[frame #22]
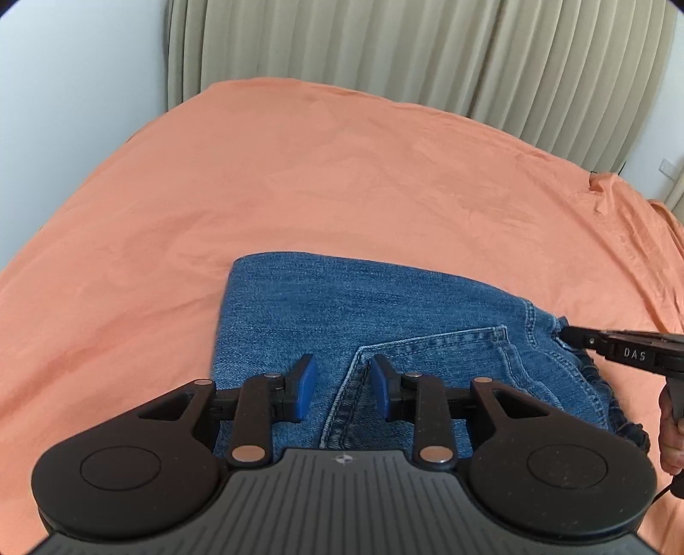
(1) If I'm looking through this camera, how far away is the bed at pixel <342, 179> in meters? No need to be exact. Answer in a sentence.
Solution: The picture puts the bed at pixel <342, 179> at a depth of 0.34 metres.
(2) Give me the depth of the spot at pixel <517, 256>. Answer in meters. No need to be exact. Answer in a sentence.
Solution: Along the camera's viewing axis, the spot at pixel <517, 256> is 0.33 metres out.
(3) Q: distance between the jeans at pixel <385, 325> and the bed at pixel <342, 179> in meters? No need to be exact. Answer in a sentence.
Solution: distance from the jeans at pixel <385, 325> to the bed at pixel <342, 179> is roughly 0.22 metres
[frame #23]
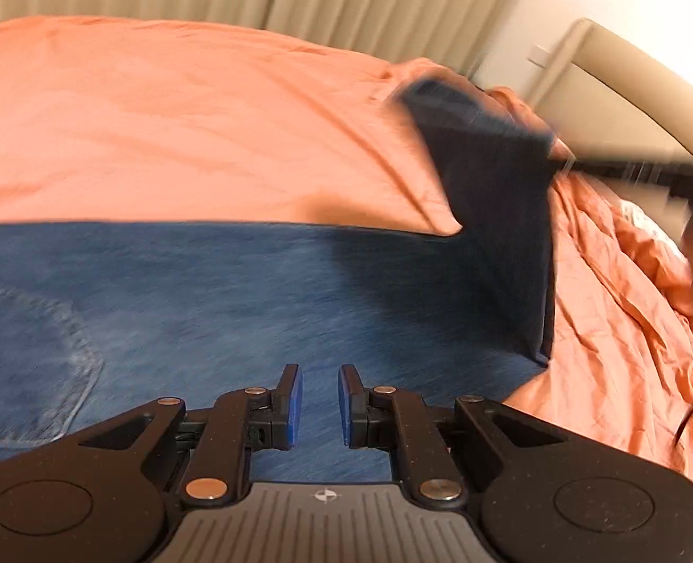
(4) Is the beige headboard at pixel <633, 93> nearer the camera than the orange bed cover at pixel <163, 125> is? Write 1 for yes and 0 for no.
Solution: 0
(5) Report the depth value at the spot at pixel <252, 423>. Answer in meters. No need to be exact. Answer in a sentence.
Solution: The range from the camera to the spot at pixel <252, 423> is 0.09 metres.
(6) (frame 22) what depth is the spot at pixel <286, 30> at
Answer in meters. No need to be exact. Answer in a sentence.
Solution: From the lens, the spot at pixel <286, 30> is about 0.94 metres away.
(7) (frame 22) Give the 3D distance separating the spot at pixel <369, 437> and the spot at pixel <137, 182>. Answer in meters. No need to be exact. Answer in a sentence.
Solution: In the real scene, the spot at pixel <369, 437> and the spot at pixel <137, 182> are separated by 0.29 metres, point to point.
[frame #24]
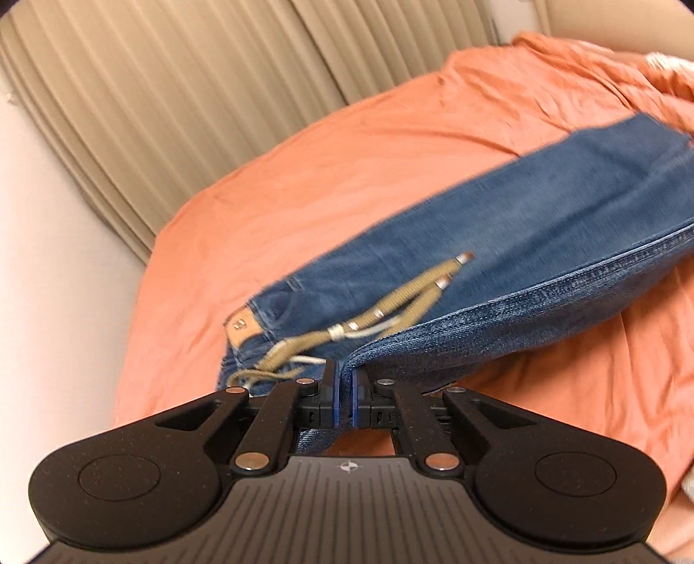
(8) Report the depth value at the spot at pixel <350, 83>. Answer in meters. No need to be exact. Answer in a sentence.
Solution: The picture puts the spot at pixel <350, 83> at a depth of 1.39 metres.
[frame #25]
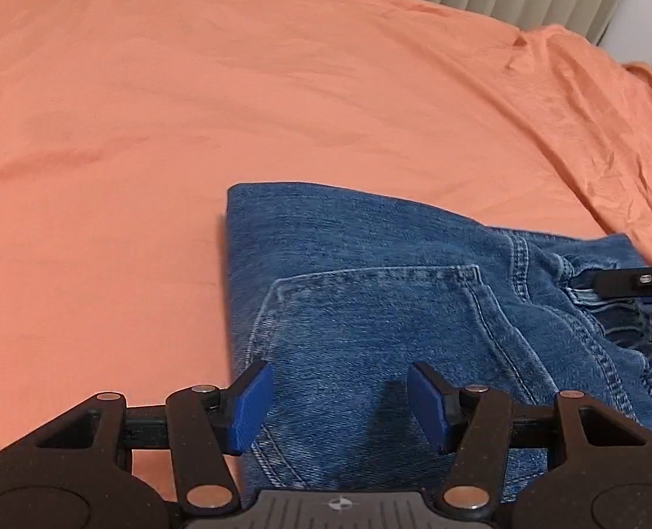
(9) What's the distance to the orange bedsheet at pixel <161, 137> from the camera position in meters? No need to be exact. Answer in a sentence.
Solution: The orange bedsheet at pixel <161, 137> has a depth from the camera of 0.30 metres.
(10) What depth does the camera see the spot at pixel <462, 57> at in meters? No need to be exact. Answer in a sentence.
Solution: The spot at pixel <462, 57> lies at roughly 0.61 metres from the camera.
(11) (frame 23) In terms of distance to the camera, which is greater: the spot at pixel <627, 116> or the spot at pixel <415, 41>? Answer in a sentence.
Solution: Checking the spot at pixel <627, 116> against the spot at pixel <415, 41>, the farther from the camera turns out to be the spot at pixel <415, 41>.
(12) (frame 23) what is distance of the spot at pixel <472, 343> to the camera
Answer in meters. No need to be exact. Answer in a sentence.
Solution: Judging by eye, the spot at pixel <472, 343> is 0.36 metres from the camera.
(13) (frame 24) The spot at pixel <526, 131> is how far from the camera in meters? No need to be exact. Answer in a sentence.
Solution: The camera sees the spot at pixel <526, 131> at a depth of 0.51 metres.
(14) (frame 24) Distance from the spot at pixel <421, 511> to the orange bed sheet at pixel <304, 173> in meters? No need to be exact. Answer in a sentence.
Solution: The real-world distance between the orange bed sheet at pixel <304, 173> and the spot at pixel <421, 511> is approximately 0.77 metres.
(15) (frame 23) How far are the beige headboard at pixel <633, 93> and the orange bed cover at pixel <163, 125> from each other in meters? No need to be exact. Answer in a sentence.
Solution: Measured in 3D, the distance from the beige headboard at pixel <633, 93> to the orange bed cover at pixel <163, 125> is 1.55 metres.
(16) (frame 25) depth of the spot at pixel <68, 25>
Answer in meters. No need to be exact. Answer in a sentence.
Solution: The distance between the lens and the spot at pixel <68, 25> is 0.41 metres.
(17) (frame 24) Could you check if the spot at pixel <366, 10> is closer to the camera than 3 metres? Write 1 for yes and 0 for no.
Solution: 1
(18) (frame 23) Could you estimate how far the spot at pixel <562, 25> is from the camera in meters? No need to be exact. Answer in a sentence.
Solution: The camera's distance to the spot at pixel <562, 25> comes out to 1.35 metres.
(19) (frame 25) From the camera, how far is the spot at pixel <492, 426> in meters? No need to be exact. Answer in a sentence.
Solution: The depth of the spot at pixel <492, 426> is 0.08 metres.
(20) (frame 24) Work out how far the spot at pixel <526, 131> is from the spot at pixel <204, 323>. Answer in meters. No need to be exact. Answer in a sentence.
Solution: The 3D distance between the spot at pixel <526, 131> and the spot at pixel <204, 323> comes to 0.67 metres.
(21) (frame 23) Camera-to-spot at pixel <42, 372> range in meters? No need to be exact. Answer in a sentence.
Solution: Looking through the camera, the spot at pixel <42, 372> is about 0.18 metres away.
